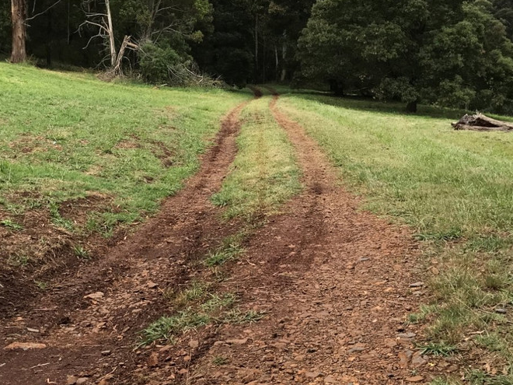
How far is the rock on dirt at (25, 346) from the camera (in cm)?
422.7
